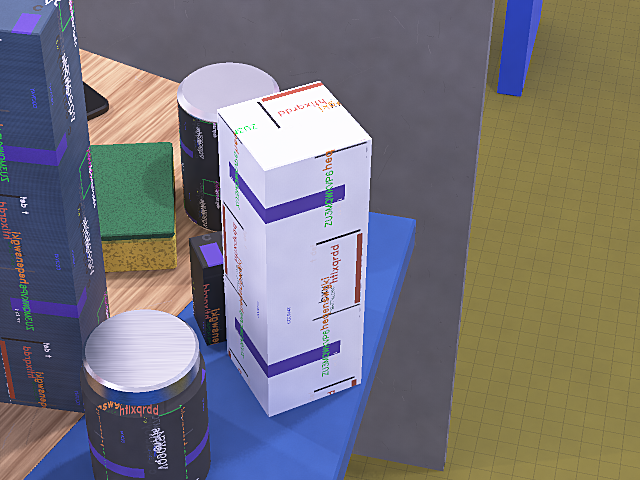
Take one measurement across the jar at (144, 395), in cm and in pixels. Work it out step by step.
True span: about 7.1 cm
Opposite edges: (83, 399), (206, 392)
Span in pixels = sqrt((206 - 83)^2 + (399 - 392)^2) = 123 px
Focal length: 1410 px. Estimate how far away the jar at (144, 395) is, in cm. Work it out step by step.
Depth = focal length * true span / span in pixels = 1410 * 7.1 / 123 = 81.4 cm
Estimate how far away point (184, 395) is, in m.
0.813
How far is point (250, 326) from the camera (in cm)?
89.9
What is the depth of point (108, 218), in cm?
101.6
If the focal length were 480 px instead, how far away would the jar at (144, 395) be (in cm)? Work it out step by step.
Depth = focal length * true span / span in pixels = 480 * 7.1 / 123 = 27.7 cm
